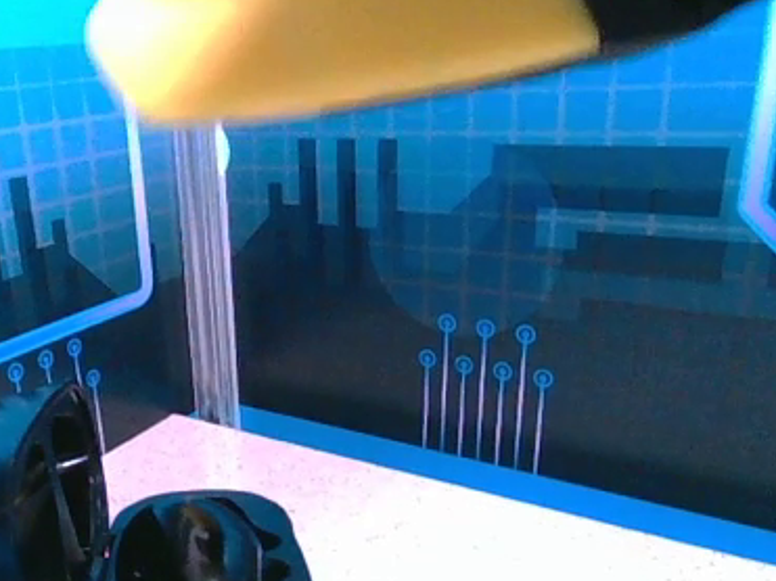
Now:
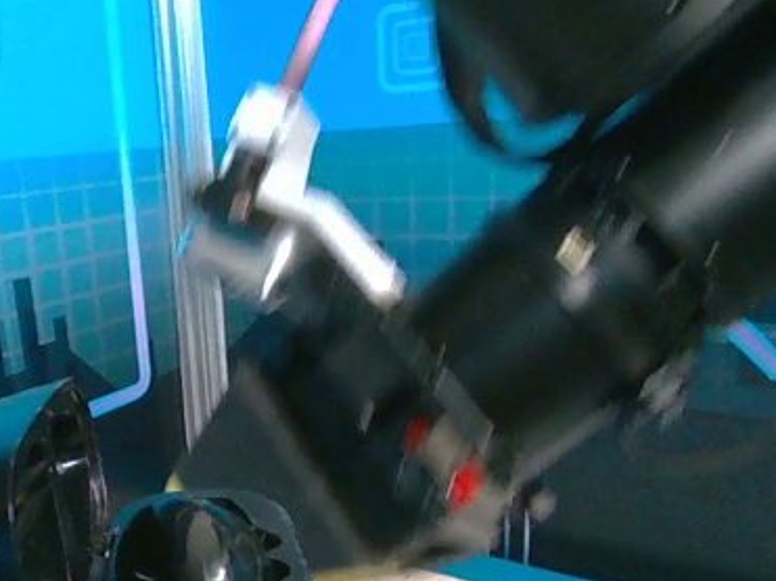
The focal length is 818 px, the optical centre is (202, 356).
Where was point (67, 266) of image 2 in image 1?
[66, 165]
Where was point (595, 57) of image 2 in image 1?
moved
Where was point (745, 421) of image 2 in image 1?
[772, 326]
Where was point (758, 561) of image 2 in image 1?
[774, 470]
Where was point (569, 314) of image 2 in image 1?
moved
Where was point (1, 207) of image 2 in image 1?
out of view
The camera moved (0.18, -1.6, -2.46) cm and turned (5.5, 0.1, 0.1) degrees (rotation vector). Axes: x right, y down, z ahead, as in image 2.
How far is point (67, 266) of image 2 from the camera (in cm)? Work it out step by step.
In image 1: (66, 165)
Lens distortion: small
Without the rotation = (66, 165) rotated by (-5.5, -0.1, -0.1) degrees = (67, 246)
Disparity in y = 246 - 266 = -20 px
Pixels from centre = 246 - 356 = -110 px
Depth = (focal length × move down - pixels from centre × move ahead) / disparity = (818 × (-1.6) - (-110) × (-2.46)) / (-20) = (-1308.8 - 270.6) / (-20) = -1579.4 / (-20) = 79.0 cm
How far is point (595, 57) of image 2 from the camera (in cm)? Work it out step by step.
In image 1: it moved, so can't triangulate
Estimated depth ≈ 16.7 cm
